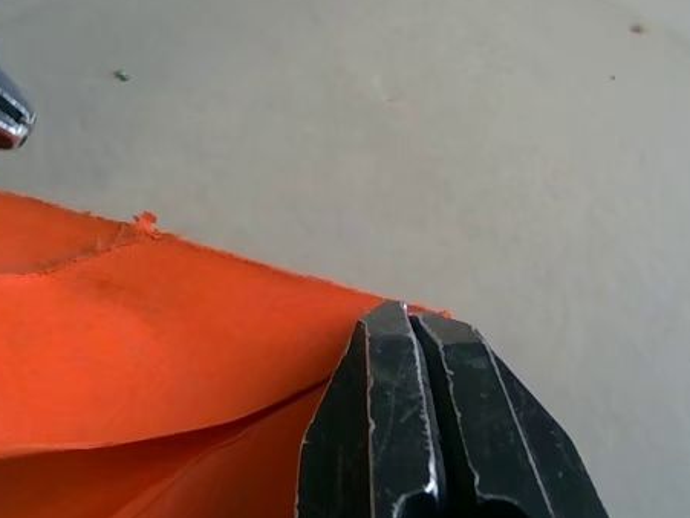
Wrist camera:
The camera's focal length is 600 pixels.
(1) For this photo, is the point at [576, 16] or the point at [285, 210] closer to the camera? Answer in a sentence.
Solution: Depth-wise, of the point at [576, 16] and the point at [285, 210], the nearer is the point at [285, 210].
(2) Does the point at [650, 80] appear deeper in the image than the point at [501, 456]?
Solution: Yes.
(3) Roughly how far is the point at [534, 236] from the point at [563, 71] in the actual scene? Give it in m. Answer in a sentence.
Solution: Measured point to point, the point at [534, 236] and the point at [563, 71] are 0.046 m apart.
